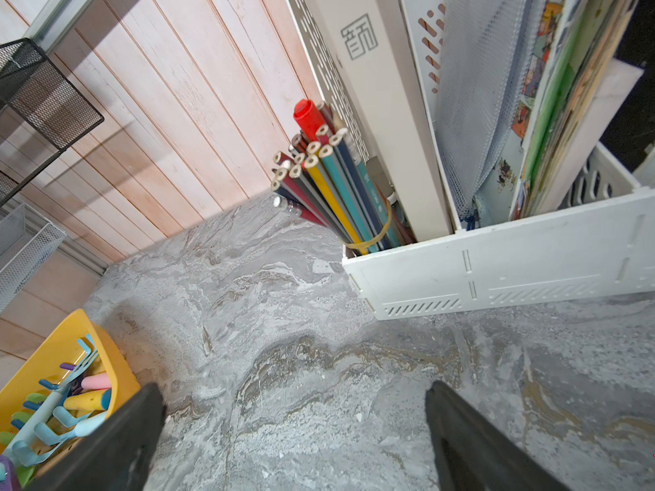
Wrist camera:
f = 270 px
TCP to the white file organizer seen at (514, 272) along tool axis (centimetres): 10.1
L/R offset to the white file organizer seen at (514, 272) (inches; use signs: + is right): 5.9
